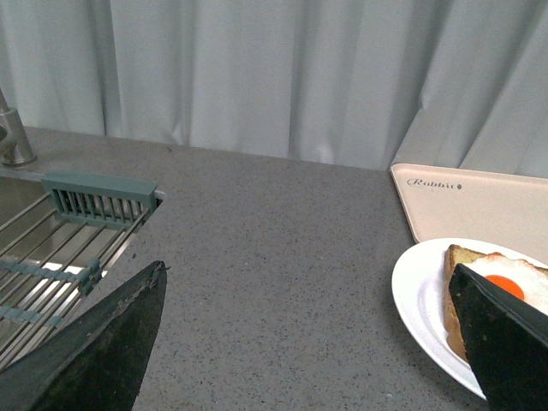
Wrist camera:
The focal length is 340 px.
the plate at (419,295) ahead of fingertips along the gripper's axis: 8.1 inches.
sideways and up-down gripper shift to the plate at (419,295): 6.1 inches right and 8.1 inches down.
